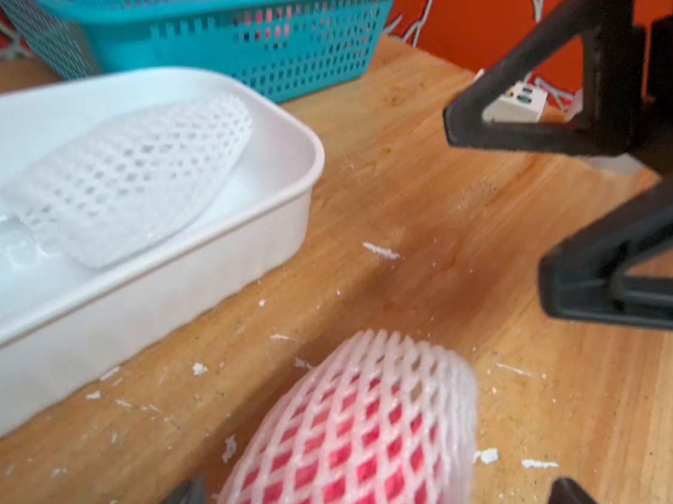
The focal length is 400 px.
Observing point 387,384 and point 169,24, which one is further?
point 169,24

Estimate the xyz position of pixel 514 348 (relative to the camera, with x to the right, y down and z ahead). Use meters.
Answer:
(0.111, 0.056, 0.235)

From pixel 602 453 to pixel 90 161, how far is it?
1.012 feet

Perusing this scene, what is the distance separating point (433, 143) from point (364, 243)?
0.171 metres

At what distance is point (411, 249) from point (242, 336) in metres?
0.133

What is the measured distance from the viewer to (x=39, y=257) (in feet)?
0.844

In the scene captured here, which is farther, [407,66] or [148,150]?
[407,66]

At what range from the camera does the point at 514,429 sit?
199 millimetres

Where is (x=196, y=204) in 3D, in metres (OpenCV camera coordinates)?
(-0.086, -0.027, 0.269)

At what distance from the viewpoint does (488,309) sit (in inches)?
10.09

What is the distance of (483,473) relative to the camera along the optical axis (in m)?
0.183

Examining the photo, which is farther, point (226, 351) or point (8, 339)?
point (226, 351)

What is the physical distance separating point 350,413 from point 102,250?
0.569 feet

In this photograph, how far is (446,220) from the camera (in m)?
0.319

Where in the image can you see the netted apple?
[339, 502]

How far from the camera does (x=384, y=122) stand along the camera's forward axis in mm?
429

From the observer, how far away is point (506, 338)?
0.788 feet

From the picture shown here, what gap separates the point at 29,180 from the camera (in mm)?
233
